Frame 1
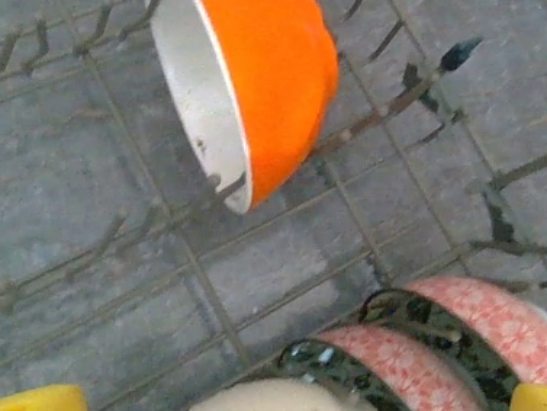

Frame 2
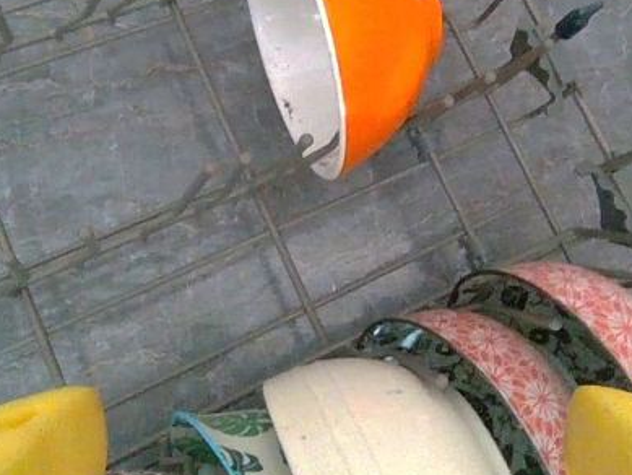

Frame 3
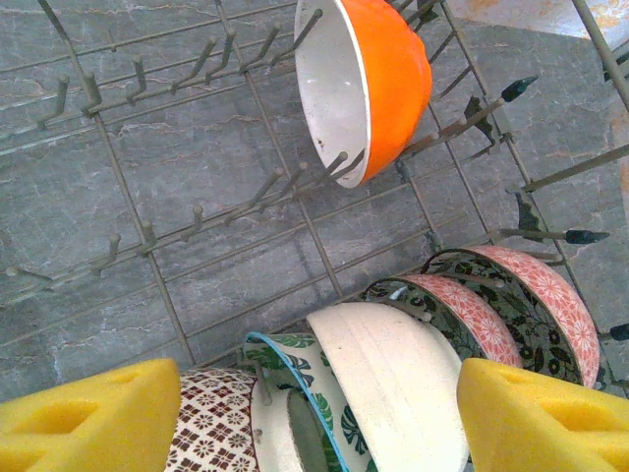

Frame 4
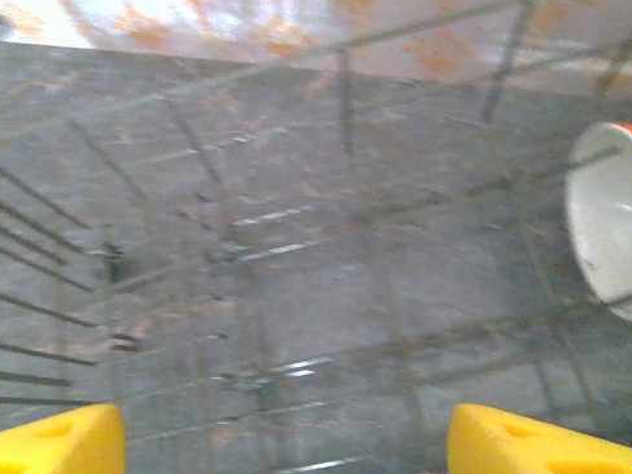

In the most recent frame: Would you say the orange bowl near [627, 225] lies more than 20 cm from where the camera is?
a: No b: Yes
b
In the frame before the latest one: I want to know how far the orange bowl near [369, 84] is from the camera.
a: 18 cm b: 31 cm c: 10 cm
a
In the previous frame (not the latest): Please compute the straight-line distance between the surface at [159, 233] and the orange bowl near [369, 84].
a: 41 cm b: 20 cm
b
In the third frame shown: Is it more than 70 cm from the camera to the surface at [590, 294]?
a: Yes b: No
b
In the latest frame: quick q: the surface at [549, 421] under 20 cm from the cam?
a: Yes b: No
b
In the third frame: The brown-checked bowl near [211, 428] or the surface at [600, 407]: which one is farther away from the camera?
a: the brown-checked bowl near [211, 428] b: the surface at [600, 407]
a
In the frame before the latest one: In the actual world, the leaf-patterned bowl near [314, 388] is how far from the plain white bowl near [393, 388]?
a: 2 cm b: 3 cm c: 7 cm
b
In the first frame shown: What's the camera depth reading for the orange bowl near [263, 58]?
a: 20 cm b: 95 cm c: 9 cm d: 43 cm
a
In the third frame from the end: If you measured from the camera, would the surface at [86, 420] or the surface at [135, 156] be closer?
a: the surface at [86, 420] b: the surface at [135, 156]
a
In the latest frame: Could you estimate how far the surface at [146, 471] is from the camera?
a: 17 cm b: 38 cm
b
